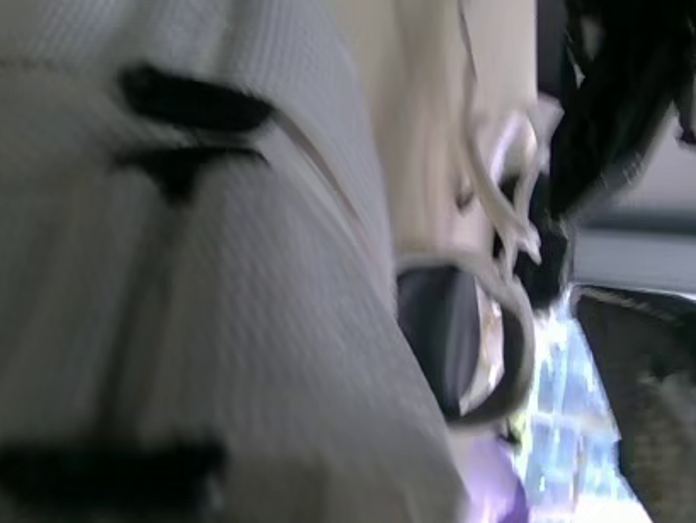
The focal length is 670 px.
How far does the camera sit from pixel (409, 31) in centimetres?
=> Roughly 25.7cm
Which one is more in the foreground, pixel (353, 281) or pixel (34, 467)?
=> Pixel (34, 467)
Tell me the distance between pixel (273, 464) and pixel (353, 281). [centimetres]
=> Roughly 2.7cm
